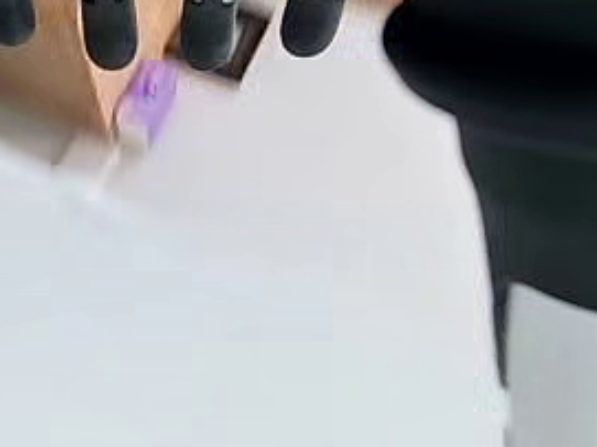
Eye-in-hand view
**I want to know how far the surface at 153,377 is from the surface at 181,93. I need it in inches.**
26.2

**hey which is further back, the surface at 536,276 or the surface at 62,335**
surface at 62,335

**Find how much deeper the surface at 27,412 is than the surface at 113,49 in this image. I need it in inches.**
6.4

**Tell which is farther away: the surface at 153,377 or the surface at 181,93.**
surface at 181,93

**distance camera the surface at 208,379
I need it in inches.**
13.9

